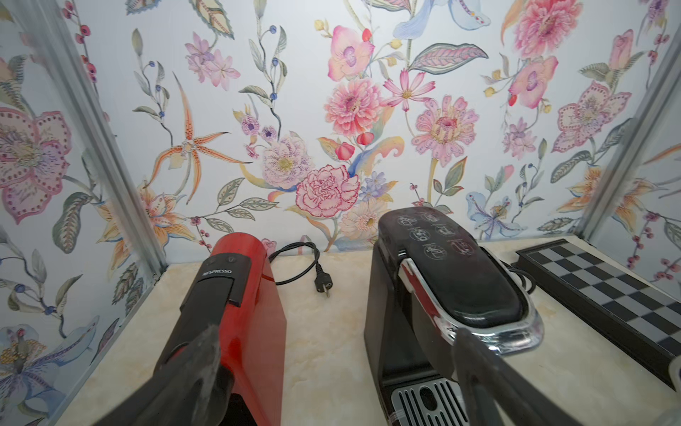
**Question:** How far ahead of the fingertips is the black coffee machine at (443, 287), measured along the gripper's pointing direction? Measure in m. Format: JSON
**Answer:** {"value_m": 0.099}

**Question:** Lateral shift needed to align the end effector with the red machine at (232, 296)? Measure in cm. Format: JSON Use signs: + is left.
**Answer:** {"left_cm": 11.4}

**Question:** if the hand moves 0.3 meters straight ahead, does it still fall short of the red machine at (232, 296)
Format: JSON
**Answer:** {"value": false}

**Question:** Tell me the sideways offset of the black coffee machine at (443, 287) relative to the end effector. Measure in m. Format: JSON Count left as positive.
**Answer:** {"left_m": -0.096}

